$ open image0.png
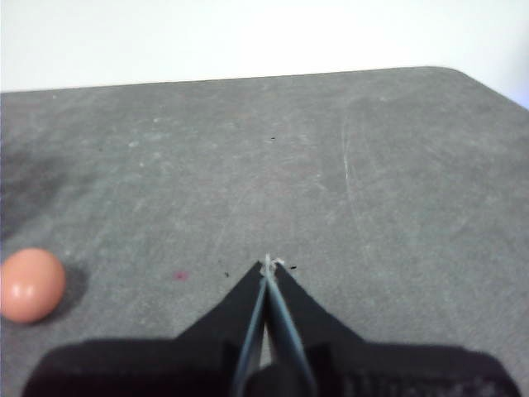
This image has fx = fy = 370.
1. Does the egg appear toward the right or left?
left
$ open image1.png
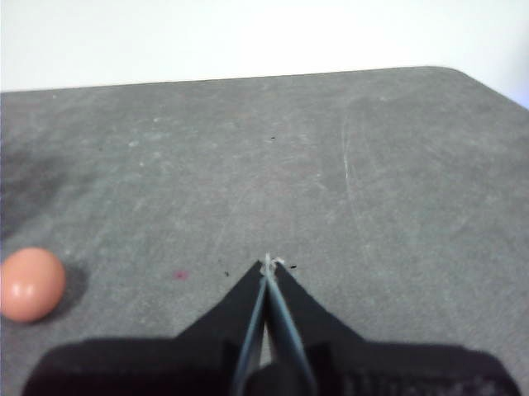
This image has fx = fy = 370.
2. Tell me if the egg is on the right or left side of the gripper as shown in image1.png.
left
